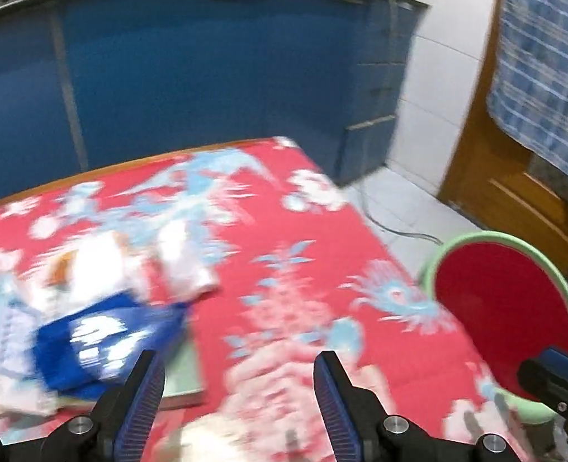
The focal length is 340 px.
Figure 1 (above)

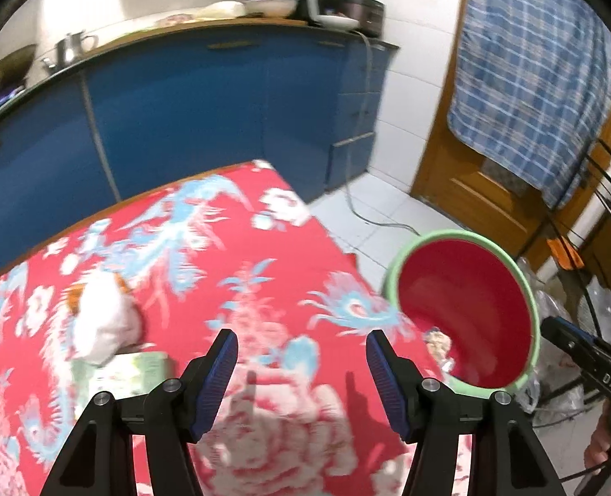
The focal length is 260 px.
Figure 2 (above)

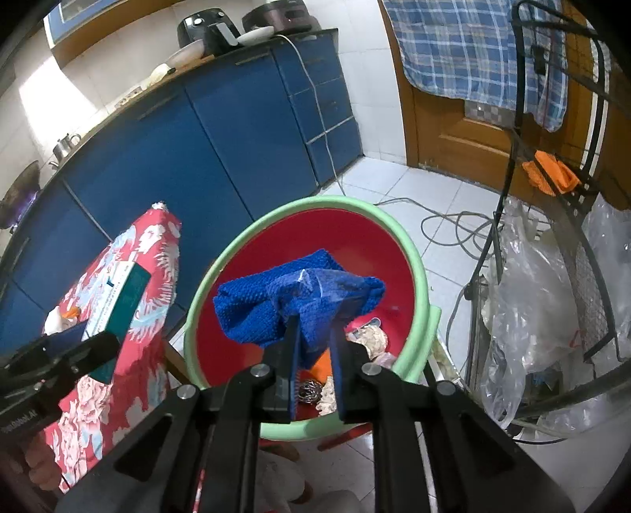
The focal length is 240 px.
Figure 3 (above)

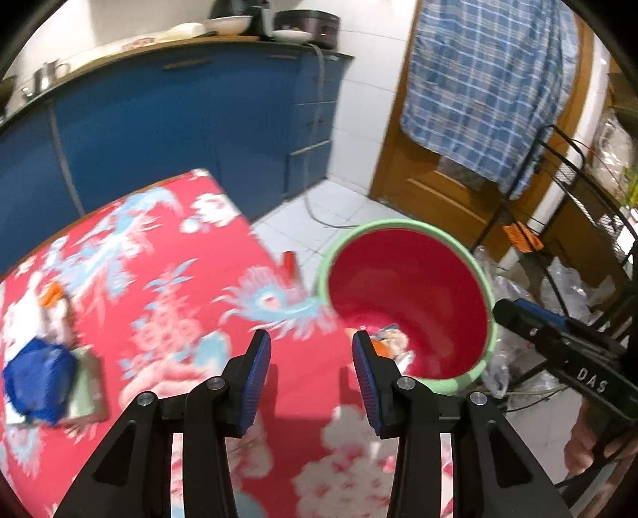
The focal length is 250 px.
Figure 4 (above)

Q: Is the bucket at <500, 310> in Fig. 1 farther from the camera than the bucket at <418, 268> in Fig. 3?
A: Yes
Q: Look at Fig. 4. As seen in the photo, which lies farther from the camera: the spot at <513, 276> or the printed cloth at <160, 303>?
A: spot at <513, 276>
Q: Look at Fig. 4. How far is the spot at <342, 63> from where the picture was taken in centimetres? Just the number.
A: 88.2
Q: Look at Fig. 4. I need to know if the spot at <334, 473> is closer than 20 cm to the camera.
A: Yes
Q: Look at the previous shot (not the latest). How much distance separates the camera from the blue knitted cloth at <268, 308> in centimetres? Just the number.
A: 12.5
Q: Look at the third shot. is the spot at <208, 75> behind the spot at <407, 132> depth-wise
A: No
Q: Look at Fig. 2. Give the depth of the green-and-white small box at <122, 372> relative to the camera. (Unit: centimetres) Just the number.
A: 13.4
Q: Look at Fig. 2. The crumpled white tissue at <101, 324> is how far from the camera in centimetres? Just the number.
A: 13.3
